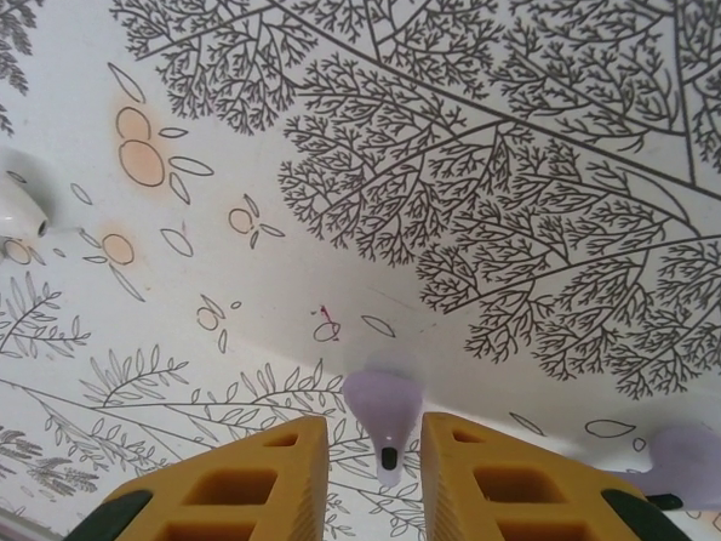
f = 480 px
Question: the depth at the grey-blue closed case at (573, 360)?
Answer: I'd need a view that shows the grey-blue closed case, and this one doesn't.

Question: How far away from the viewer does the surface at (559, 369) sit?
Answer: Approx. 9cm

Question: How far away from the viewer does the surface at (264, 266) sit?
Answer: Approx. 10cm

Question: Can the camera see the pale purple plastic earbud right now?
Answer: Yes

